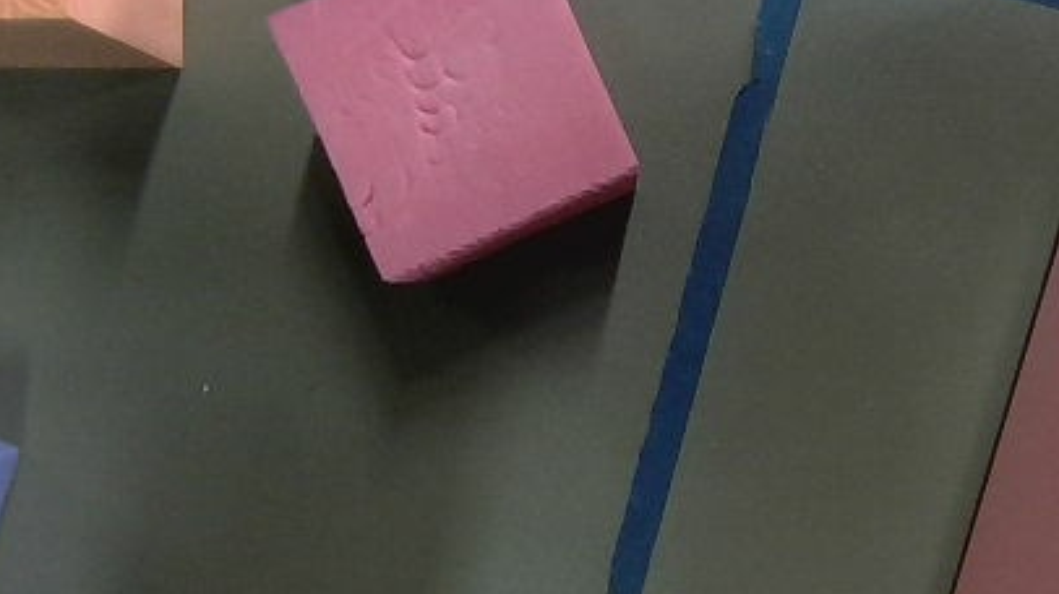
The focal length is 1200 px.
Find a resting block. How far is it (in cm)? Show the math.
Pixel: (444, 71)
Edges: (328, 157), (583, 44)
Apparent size = √((583 − 328)² + (157 − 44)²) = 279 px
True size ≈ 5.7 cm
Depth = focal length × true size / apparent size = 1200 × 5.7 / 279 = 24.5 cm
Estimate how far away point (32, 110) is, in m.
0.295
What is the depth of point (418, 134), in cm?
24.4
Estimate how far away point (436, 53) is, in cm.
24.4
